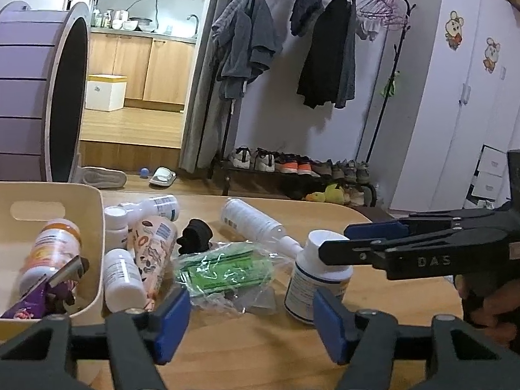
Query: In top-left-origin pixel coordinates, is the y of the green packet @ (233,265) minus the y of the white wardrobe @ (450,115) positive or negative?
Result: Positive.
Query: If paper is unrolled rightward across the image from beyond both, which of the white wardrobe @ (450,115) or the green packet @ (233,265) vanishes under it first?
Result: The green packet.
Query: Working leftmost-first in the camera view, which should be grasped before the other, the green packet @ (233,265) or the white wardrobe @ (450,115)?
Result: The green packet.
